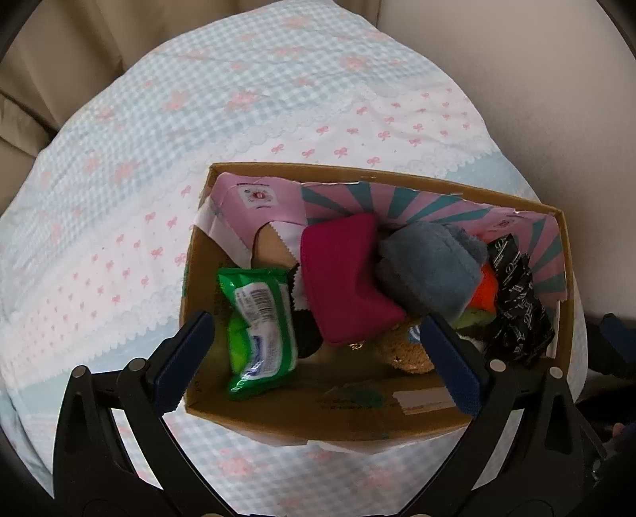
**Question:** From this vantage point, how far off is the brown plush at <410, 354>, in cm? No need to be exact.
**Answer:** Around 19 cm.

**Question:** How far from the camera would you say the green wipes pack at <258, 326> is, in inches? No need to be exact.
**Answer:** Around 7 in.

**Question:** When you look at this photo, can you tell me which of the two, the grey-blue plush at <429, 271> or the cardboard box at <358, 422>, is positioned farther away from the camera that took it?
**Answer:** The grey-blue plush.

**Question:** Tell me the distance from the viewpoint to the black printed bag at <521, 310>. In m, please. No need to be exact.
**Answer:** Around 0.16 m.

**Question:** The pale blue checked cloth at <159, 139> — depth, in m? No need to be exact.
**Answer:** Around 0.29 m.

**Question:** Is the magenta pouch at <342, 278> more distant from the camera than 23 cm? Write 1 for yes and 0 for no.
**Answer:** 0

